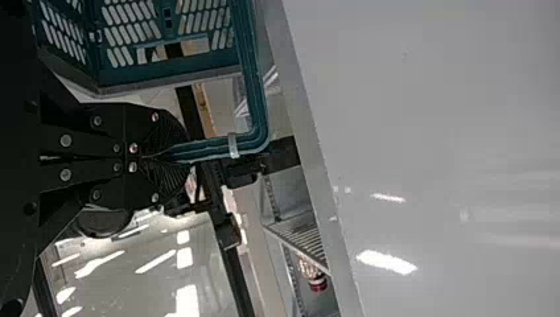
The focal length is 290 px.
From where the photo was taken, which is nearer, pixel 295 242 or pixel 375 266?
pixel 375 266

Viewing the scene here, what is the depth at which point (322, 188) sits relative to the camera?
22.2 cm

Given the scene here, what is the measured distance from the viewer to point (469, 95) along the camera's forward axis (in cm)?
24.8

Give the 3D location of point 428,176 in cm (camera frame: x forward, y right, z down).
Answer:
(23.8, 12.4, 1.6)

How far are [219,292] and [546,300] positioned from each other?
68.1 centimetres

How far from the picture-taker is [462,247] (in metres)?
0.248

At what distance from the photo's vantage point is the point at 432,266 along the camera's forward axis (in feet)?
0.787

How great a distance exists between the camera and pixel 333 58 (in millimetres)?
217

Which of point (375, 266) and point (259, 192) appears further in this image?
point (259, 192)

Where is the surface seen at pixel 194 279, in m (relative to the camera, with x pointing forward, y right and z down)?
(0.757, -0.226, 0.325)

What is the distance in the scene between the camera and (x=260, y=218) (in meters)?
0.702

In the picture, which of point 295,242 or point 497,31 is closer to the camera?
point 497,31

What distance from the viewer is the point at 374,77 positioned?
22.5cm

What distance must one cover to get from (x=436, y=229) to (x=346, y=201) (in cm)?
8.9

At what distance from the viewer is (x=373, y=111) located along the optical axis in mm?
225

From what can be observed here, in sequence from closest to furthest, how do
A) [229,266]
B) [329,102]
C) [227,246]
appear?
[329,102] → [227,246] → [229,266]

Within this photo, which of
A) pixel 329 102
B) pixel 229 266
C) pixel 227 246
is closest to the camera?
pixel 329 102

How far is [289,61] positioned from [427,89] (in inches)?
4.65

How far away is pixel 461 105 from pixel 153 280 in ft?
2.569

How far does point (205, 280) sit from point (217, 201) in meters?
0.418

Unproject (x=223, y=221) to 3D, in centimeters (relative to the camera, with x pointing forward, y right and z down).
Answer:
(45.7, -9.0, 10.2)

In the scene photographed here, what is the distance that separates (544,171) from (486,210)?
0.252ft

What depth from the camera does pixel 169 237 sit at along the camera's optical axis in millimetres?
752
